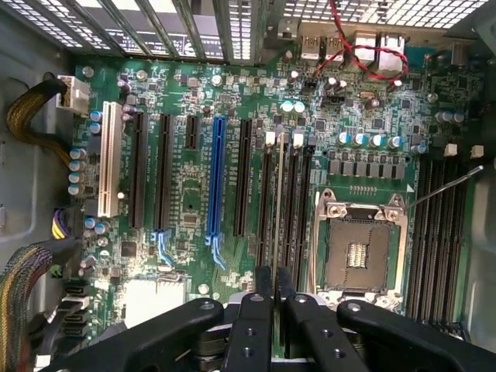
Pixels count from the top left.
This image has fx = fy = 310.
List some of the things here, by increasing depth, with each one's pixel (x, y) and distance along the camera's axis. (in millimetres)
1. braided cable bundle: [20, 114]; 167 mm
2. green motherboard: [224, 172]; 238 mm

